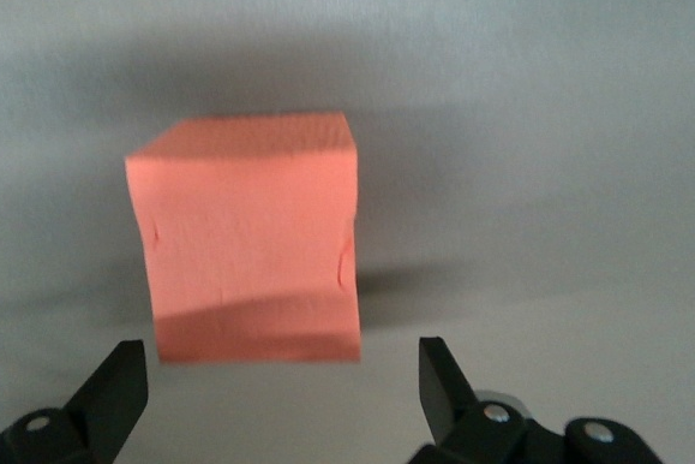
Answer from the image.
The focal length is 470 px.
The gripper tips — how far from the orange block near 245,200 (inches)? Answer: 2.6 inches.
